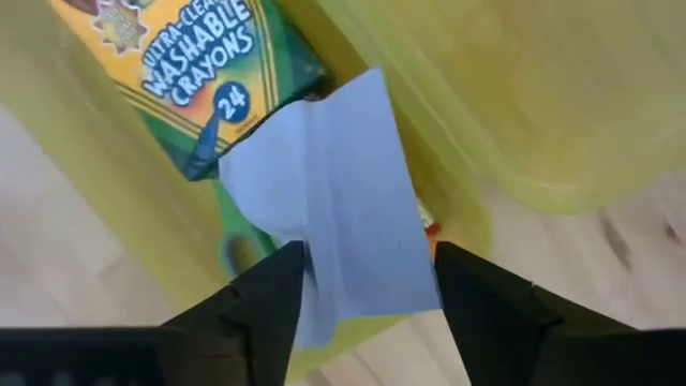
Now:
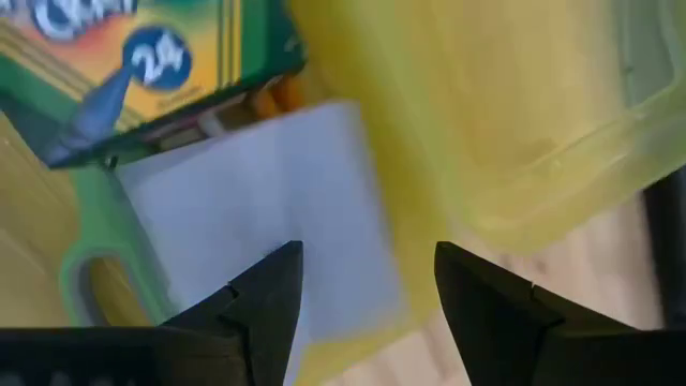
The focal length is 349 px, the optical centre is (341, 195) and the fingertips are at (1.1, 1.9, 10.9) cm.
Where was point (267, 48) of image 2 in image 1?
[293, 76]
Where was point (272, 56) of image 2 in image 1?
[297, 80]
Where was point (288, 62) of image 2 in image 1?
[309, 80]
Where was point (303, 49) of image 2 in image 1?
[319, 68]
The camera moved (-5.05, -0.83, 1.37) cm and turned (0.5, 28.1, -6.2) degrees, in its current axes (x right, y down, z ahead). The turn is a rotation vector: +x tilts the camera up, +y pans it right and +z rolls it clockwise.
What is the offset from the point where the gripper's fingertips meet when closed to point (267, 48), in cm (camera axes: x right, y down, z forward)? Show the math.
In image 1: (293, 76)
Lens distortion: small
Corrected for the turn = (293, 76) rotated by (-0.5, -28.1, 6.2) degrees = (107, 39)
Disparity in x = 107 - 267 = -160 px
Pixels from centre = 107 - 341 = -234 px
Depth = (focal length * move right - pixels from centre * move ahead) / disparity = (349 * (-5.05) - (-234) * 1.37) / (-160) = (-1762.45 - (-320.58)) / (-160) = -1441.87 / (-160) = 9.0 cm
Right of the camera = (x - centre x) * depth / focal length = (267 - 341) * 9.0 / 349 = -1.9 cm
Down from the camera = (y - centre y) * depth / focal length = (48 - 195) * 9.0 / 349 = -3.8 cm
Offset = (right, down, depth) - fingertips = (-1.9, -3.8, 9.0) - (1.1, 1.9, 10.9) = (-3.0, -5.7, -1.9) cm
Between the fingers? no
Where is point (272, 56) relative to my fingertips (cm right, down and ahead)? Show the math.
In image 1: (297, 80)
Lens distortion: small
Corrected for the turn = (297, 80) rotated by (-0.5, -28.1, 6.2) degrees = (112, 45)
Disparity in x = 112 - 272 = -160 px
Pixels from centre = 112 - 341 = -229 px
Depth = (focal length * move right - pixels from centre * move ahead) / disparity = (349 * (-5.05) - (-229) * 1.37) / (-160) = (-1762.45 - (-313.73)) / (-160) = -1448.72 / (-160) = 9.1 cm
Right of the camera = (x - centre x) * depth / focal length = (272 - 341) * 9.1 / 349 = -1.8 cm
Down from the camera = (y - centre y) * depth / focal length = (56 - 195) * 9.1 / 349 = -3.6 cm
Offset = (right, down, depth) - fingertips = (-1.8, -3.6, 9.1) - (1.1, 1.9, 10.9) = (-2.9, -5.5, -1.8) cm
Between the fingers? no
